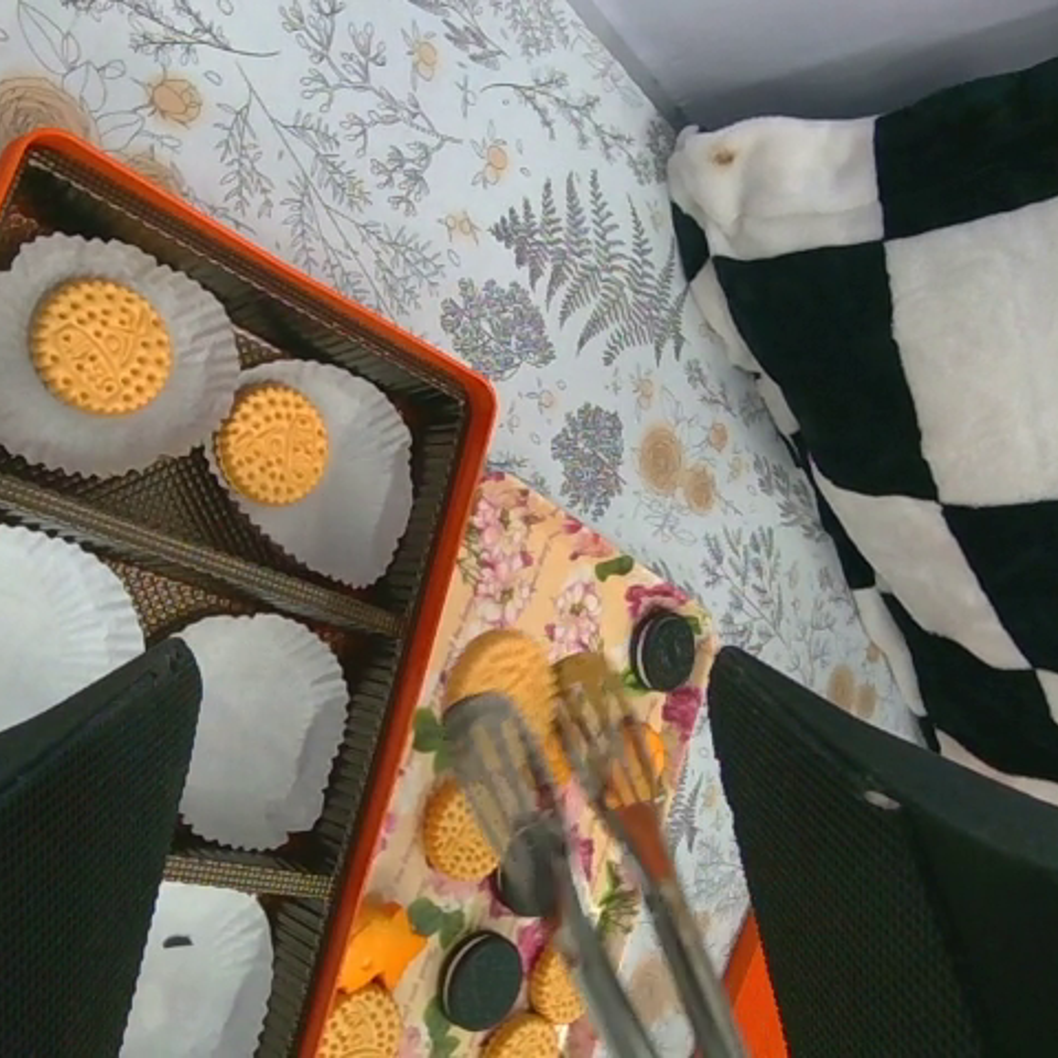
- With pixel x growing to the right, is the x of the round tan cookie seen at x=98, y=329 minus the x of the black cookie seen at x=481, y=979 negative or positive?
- Negative
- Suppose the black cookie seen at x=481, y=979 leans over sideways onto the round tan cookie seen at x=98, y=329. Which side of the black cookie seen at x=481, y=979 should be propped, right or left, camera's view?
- Left
